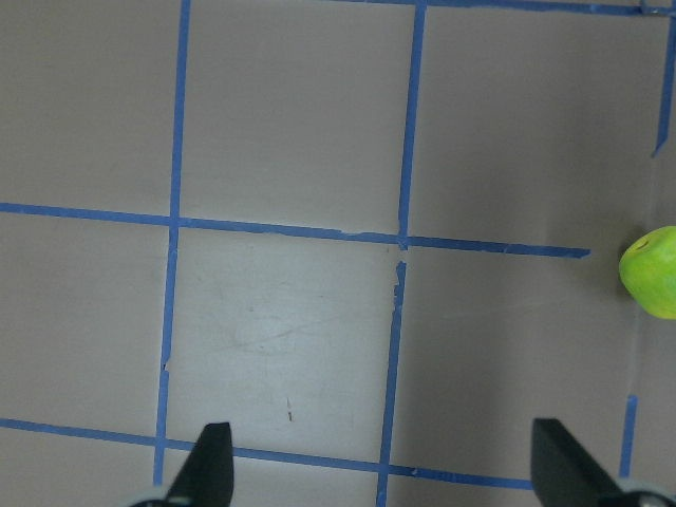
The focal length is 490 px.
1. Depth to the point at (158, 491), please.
52.5 cm
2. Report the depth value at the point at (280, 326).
50.9 cm
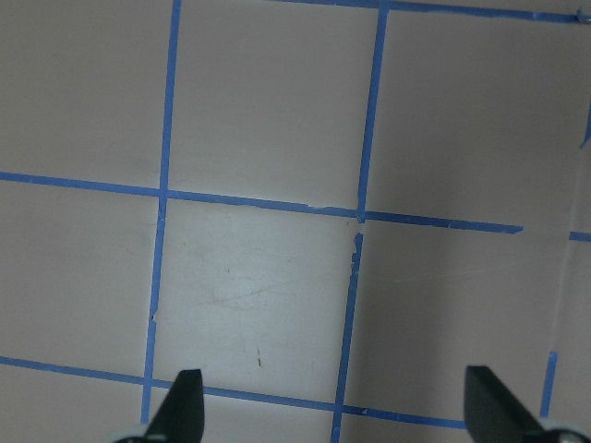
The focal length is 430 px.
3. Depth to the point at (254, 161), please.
50.5 cm
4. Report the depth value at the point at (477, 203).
48.8 cm
